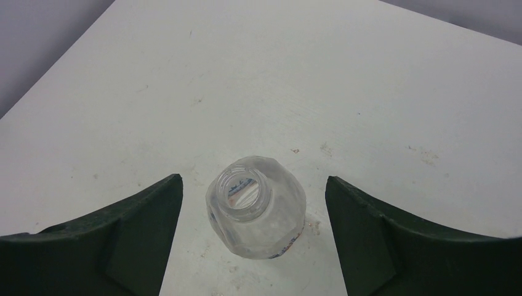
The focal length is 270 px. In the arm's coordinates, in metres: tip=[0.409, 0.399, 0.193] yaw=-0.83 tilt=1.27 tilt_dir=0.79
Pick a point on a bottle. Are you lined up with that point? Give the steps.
Bottle: pixel (274, 225)
Spot straight below the gripper: (279, 221)
Offset right in the picture ≈ 0.009 m
Offset up in the picture ≈ -0.022 m
Picture right, in the arm's axes = (cos(yaw), sin(yaw)) = (cos(-0.83), sin(-0.83)) = (0.675, -0.738)
Picture up, in the arm's axes = (-sin(yaw), cos(yaw)) = (0.738, 0.675)
Move = offset right × picture right + offset up × picture up = 0.009 × (0.675, -0.738) + (-0.022) × (0.738, 0.675) = (-0.010, -0.021) m
New position = tip + move = (0.409, 0.399) + (-0.010, -0.021) = (0.399, 0.378) m
Distance to move = √((-0.010)² + (-0.021)²) = 0.023 m
Lined up (within 0.02 m)? 0.023 ≥ 0.02, so no
